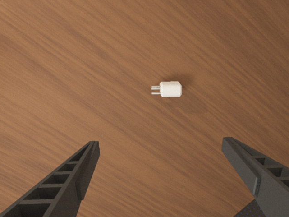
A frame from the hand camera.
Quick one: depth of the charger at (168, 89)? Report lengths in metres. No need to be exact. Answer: approximately 0.34 m
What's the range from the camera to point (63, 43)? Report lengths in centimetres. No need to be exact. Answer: approximately 35 cm
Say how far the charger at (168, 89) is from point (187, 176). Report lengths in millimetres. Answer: approximately 220 mm
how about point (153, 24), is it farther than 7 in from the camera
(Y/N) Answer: Y
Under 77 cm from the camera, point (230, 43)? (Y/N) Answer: Y
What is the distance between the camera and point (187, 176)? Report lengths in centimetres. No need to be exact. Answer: approximately 44 cm
